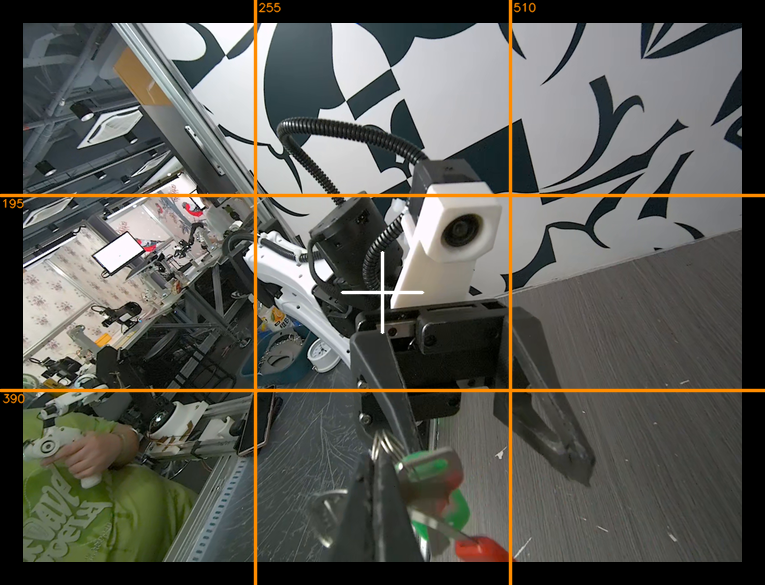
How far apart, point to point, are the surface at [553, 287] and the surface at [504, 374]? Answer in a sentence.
My estimate is 498 millimetres.
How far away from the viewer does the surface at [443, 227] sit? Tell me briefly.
146 millimetres, roughly.
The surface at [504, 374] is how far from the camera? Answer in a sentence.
The camera is 192 millimetres from the surface at [504, 374].
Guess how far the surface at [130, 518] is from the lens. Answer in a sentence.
It's 701 millimetres away.
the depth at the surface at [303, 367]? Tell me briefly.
799 millimetres or so.
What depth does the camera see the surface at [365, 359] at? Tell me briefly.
Around 160 millimetres.
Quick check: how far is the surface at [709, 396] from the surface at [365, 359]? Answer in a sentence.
That's roughly 462 millimetres.
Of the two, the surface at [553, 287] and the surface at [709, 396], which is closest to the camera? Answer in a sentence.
The surface at [709, 396] is closer.
